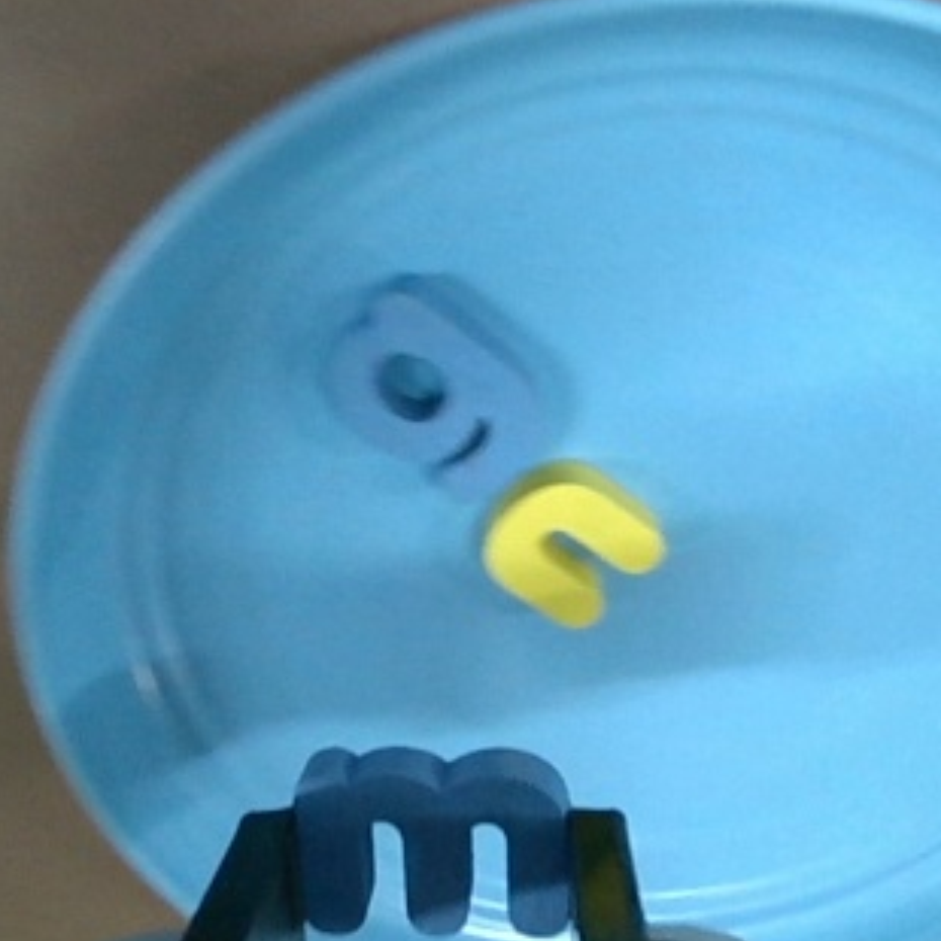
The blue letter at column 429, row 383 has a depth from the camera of 178 mm.
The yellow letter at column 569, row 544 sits 192 mm from the camera.
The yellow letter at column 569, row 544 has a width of 24 mm.
